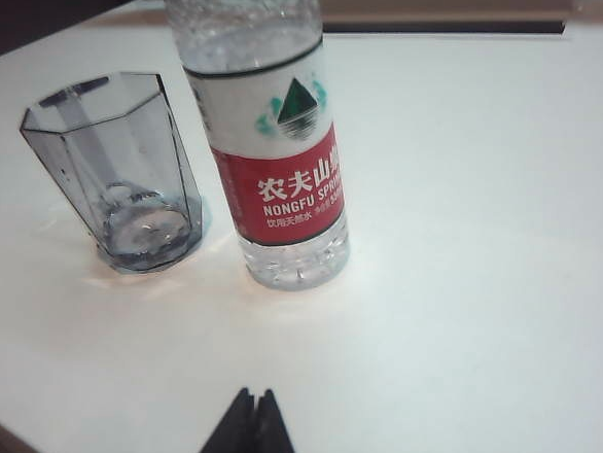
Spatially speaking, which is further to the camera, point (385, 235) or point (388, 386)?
point (385, 235)

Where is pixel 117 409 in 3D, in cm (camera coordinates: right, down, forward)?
(-8.7, 8.6, 22.2)

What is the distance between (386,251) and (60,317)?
7.73 inches

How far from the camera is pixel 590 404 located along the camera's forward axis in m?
0.188

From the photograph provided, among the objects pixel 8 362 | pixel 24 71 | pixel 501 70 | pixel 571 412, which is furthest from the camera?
pixel 24 71

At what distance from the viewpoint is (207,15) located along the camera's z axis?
0.168 meters

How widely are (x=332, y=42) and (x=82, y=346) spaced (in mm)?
492

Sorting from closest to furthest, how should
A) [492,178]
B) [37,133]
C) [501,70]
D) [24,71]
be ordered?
1. [37,133]
2. [492,178]
3. [501,70]
4. [24,71]

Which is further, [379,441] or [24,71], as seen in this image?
[24,71]

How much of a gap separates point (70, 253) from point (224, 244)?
0.111 metres

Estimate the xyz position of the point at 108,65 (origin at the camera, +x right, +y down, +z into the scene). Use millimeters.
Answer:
(-278, -232, 678)

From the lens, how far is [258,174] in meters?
0.209

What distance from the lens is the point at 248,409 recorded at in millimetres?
93

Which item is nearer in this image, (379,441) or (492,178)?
(379,441)

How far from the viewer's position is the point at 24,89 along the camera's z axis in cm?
65.4

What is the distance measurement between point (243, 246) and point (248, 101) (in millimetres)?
97

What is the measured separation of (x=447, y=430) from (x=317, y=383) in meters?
0.058

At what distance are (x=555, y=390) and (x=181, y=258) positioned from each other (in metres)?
0.217

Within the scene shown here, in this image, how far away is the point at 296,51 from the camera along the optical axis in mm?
176

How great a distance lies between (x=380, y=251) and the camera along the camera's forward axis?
10.96 inches

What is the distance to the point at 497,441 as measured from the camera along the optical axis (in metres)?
0.183

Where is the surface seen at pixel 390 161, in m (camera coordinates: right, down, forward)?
(0.068, -0.050, 0.357)

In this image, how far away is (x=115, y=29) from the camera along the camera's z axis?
0.851 meters
